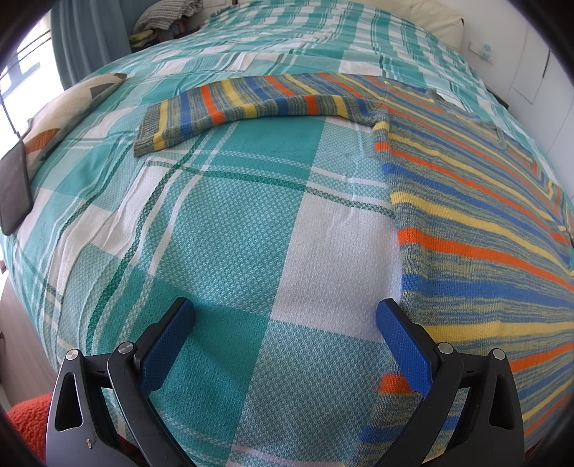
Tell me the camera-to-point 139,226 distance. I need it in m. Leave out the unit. 0.118
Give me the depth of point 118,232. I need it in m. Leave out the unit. 0.117
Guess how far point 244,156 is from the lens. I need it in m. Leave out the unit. 0.148
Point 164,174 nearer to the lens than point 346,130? yep
